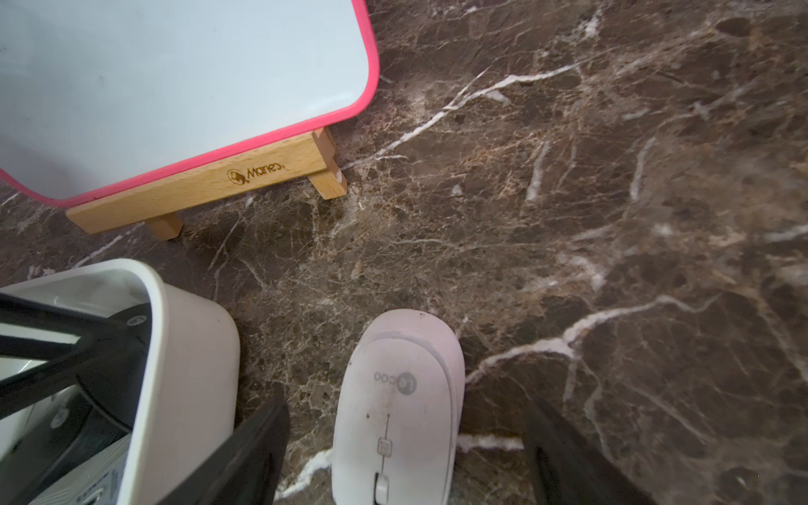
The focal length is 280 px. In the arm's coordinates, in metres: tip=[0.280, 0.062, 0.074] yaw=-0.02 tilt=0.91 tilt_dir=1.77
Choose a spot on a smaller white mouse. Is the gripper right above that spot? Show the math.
Smaller white mouse: at (400, 405)
Where the gripper would land: (423, 408)
Error right in the picture ≈ -0.011 m
Error up in the picture ≈ 0.001 m
Picture right, in the arm's axes = (cos(yaw), sin(yaw)) = (cos(-0.02), sin(-0.02)) = (1.000, -0.020)
Picture up, in the arm's axes = (-sin(yaw), cos(yaw)) = (0.020, 1.000)
Move = error right × picture right + error up × picture up = -0.011 × (1.000, -0.020) + 0.001 × (0.020, 1.000) = (-0.011, 0.001) m
Target = tip + move = (0.280, 0.062) + (-0.011, 0.001) = (0.269, 0.063) m
Length of the move = √((-0.011)² + 0.001²) = 0.011 m
Lined up (within 0.02 m)? 0.011 < 0.02, so yes
